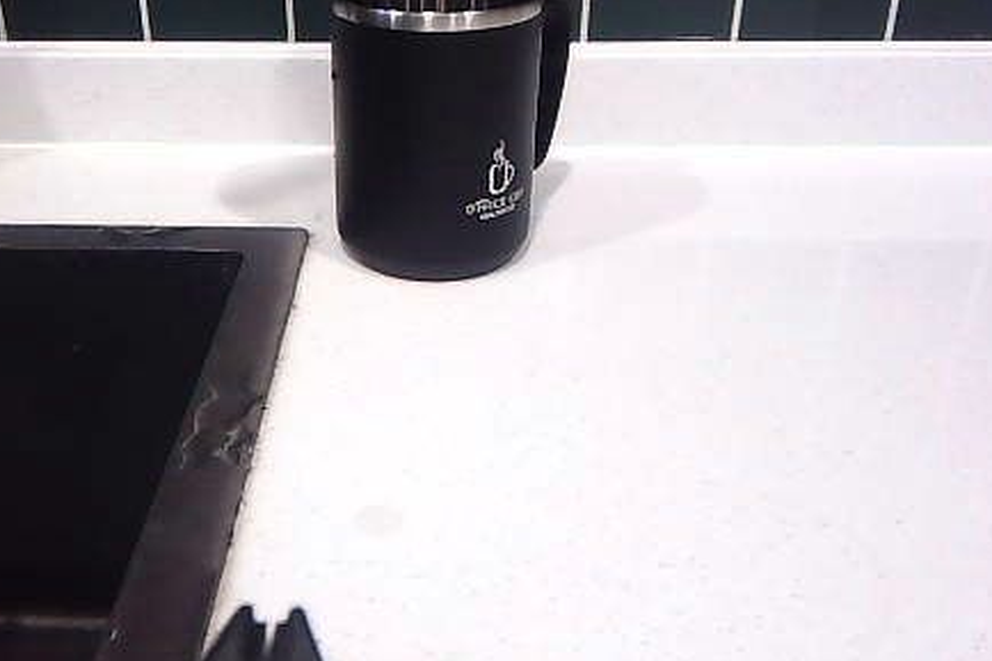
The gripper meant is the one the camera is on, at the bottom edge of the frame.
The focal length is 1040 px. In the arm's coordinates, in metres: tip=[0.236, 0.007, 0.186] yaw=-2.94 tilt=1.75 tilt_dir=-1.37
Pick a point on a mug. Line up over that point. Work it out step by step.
Mug: at (449, 56)
Going straight down, the gripper lands: below the image
Offset right in the image ~ 0.029 m
Offset up in the image ~ 0.299 m
Image right, in the arm's axes = (cos(yaw), sin(yaw)) = (cos(-2.94), sin(-2.94)) = (-0.980, -0.200)
Image up, in the arm's axes = (-sin(yaw), cos(yaw)) = (0.200, -0.980)
Move = offset right * image right + offset up * image up = 0.029 * (-0.980, -0.200) + 0.299 * (0.200, -0.980) = (0.031, -0.299) m
New position = tip + move = (0.236, 0.007) + (0.031, -0.299) = (0.267, -0.292) m
Length of the move = sqrt(0.031**2 + (-0.299)**2) = 0.301 m
Lined up before moving (within 0.02 m)? 0.301 >= 0.02, so no
